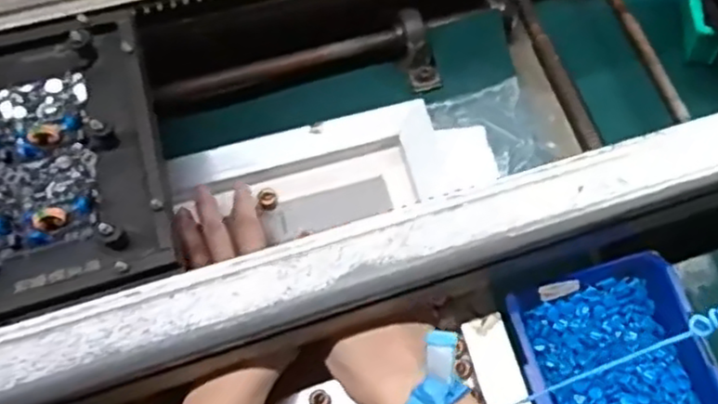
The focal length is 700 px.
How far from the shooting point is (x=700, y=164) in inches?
17.31

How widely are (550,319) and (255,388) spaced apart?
20.7 centimetres

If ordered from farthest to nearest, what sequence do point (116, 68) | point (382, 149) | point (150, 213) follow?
point (382, 149) → point (116, 68) → point (150, 213)

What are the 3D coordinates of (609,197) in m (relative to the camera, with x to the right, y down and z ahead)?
(0.165, -0.003, 0.437)

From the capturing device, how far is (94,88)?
528mm

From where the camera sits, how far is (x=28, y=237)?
18.69 inches

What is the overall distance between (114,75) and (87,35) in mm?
33

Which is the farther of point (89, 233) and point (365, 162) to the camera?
point (365, 162)

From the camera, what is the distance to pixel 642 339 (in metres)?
0.478

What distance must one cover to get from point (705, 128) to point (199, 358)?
364mm

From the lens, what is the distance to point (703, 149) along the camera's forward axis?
0.443 m

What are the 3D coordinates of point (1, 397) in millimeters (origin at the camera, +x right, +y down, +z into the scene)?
(-190, 107, 427)

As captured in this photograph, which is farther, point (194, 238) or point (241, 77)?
point (241, 77)

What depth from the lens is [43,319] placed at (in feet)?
1.462

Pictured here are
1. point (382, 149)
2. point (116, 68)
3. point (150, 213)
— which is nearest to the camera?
point (150, 213)

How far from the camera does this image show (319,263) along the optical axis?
43.9 centimetres

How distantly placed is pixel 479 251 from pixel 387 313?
0.079 metres

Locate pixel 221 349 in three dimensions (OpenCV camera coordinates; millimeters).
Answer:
(-78, 89, 442)

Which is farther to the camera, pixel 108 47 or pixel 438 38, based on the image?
pixel 438 38

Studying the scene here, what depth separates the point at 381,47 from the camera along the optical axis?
0.617 m

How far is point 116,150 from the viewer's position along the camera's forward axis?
0.500 meters

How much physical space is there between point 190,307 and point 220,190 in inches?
6.67

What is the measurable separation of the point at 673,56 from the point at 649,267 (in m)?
0.245
